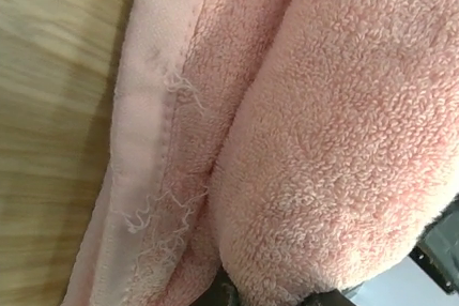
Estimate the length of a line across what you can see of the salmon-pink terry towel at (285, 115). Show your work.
Actual size ≈ 9.0 cm
Opposite edges: (131, 16), (437, 214)
Size in the image = √((437 − 131)² + (214 − 16)²) = 364 px
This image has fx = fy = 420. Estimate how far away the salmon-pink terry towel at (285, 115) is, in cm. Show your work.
Depth = focal length × actual size / size in the image = 420 × 9.0 / 364 = 10.4 cm
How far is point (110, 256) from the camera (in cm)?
12.2
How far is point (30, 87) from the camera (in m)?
0.084
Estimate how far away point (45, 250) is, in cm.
10.9
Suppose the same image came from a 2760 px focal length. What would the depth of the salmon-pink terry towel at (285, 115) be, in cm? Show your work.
Depth = focal length × actual size / size in the image = 2760 × 9.0 / 364 = 68.2 cm
